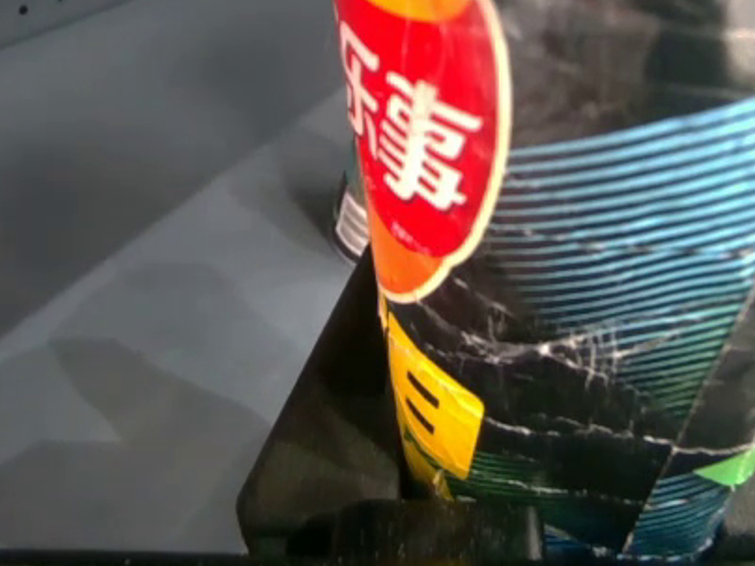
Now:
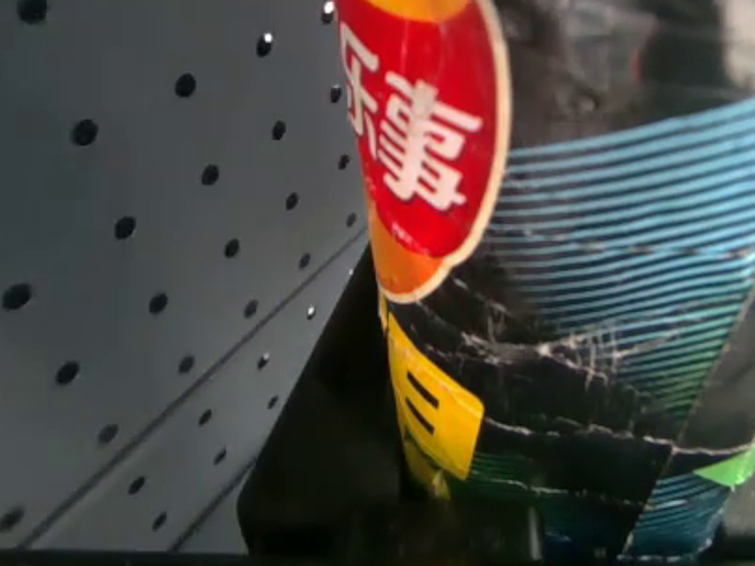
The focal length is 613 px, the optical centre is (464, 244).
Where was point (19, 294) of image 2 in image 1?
out of view
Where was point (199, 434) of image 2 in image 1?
out of view
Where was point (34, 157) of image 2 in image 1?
out of view
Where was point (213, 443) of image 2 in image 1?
out of view
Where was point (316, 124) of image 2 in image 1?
out of view
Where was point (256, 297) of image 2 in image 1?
out of view
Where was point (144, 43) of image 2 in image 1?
out of view
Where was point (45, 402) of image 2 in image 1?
out of view
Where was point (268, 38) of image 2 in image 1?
out of view
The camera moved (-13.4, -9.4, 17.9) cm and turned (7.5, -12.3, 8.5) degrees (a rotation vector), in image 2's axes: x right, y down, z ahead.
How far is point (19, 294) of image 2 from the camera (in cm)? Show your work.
Match in image 1: out of view, so can't triangulate
Depth ≈ 12.3 cm
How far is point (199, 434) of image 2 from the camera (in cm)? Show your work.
Match in image 1: out of view, so can't triangulate
Depth ≈ 18.3 cm
